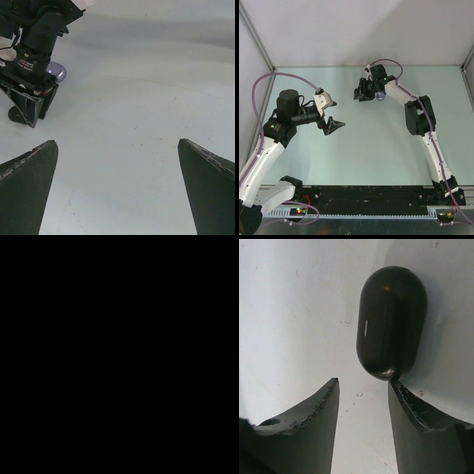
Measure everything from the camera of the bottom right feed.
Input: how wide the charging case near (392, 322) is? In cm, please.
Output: Approximately 3.7 centimetres.
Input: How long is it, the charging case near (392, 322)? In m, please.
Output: Probably 0.064 metres.
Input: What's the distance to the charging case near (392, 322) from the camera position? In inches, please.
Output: The camera is 4.3 inches from the charging case near (392, 322).
